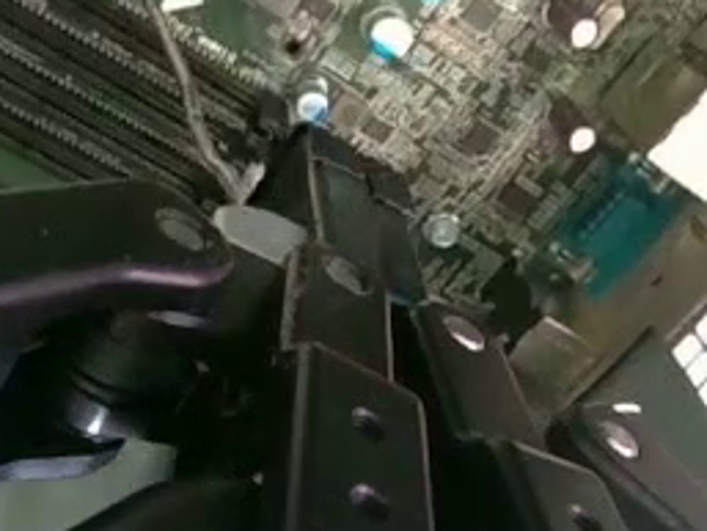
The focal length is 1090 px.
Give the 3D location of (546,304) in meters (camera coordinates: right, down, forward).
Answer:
(0.040, 0.008, 0.236)

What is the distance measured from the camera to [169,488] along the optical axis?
0.088 m

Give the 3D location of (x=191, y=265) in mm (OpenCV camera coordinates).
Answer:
(-16, 0, 109)

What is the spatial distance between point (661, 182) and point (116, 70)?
0.115m

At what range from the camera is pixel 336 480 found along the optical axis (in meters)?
0.086

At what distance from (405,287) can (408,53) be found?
0.091 metres

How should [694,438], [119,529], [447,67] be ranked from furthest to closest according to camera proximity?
[447,67] > [694,438] > [119,529]

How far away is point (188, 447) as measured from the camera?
11.5 cm

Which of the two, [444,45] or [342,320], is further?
[444,45]

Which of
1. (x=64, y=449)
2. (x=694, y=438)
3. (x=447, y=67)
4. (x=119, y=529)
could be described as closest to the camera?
(x=119, y=529)

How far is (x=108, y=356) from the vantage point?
10.8 cm

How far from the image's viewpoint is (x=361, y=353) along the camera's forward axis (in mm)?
113

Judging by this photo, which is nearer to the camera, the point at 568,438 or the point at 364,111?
the point at 568,438

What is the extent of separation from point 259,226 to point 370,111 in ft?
0.302

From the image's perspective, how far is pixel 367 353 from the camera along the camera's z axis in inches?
4.47

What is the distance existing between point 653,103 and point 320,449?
14.4 cm

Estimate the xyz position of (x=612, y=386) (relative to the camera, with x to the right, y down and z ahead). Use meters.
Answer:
(0.051, 0.024, 0.222)

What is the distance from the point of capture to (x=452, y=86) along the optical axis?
0.222 metres

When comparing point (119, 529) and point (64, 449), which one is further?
point (64, 449)

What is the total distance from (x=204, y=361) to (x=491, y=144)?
0.419 ft

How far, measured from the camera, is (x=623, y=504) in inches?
4.47

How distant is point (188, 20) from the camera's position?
208 mm

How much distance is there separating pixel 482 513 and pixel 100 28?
0.138 m
